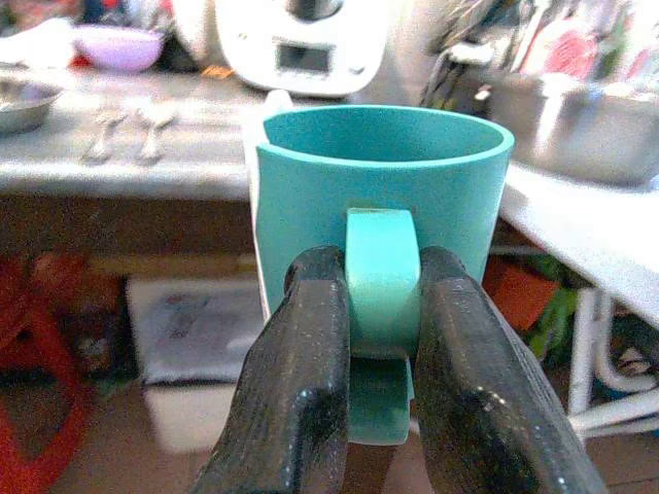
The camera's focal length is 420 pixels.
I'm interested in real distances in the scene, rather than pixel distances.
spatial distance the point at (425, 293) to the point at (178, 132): 17.3 inches
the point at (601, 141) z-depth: 19.2 inches
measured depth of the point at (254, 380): 2.4 inches
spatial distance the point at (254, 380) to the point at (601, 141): 21.8 inches
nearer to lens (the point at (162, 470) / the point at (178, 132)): the point at (178, 132)
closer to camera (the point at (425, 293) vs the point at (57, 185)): the point at (425, 293)
